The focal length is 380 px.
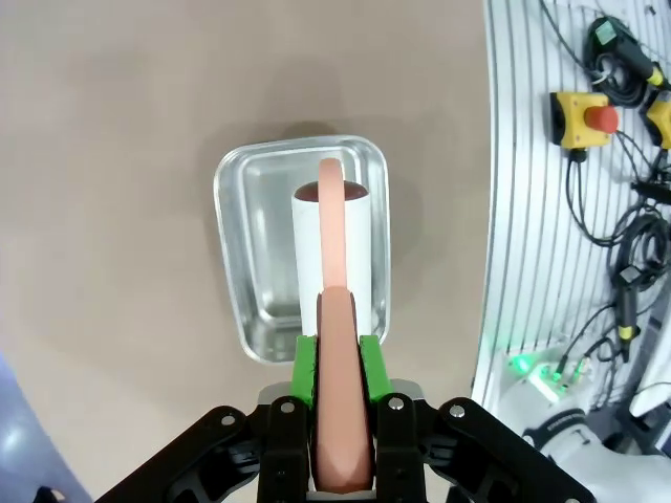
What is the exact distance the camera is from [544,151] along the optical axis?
48.4 cm

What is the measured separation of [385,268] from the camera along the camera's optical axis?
0.984ft

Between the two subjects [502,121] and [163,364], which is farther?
[502,121]

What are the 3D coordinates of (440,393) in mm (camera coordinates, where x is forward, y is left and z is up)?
(426, -128, -163)

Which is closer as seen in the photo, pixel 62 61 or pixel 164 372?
pixel 62 61

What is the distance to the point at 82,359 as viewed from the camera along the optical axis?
0.359 metres

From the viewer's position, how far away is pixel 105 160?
0.295 metres

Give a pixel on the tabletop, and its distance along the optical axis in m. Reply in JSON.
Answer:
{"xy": [106, 210], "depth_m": 0.310}

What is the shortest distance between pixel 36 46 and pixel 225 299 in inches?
12.82

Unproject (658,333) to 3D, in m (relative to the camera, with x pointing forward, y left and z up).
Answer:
(0.608, -0.715, -0.168)

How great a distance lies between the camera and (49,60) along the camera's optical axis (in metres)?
0.252

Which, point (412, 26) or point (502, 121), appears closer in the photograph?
point (412, 26)

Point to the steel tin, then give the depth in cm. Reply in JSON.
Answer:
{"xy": [236, 263], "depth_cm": 29.6}

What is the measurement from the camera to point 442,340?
0.397 meters

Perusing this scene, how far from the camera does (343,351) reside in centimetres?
13.0

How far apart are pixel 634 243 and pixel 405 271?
0.517m

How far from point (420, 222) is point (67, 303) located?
14.74 inches

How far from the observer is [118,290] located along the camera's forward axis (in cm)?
33.8

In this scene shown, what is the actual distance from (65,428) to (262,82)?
1.645 ft
